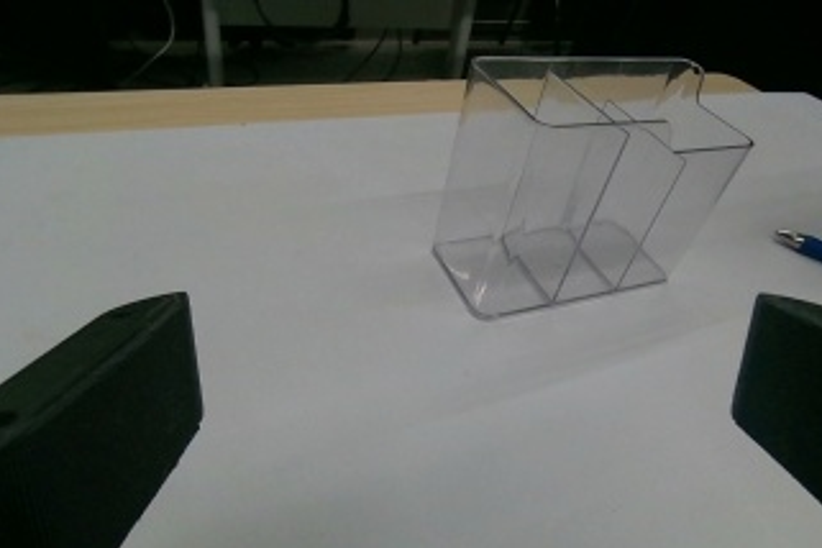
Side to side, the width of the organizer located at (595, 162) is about 133mm.
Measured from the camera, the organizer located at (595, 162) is 218mm away.
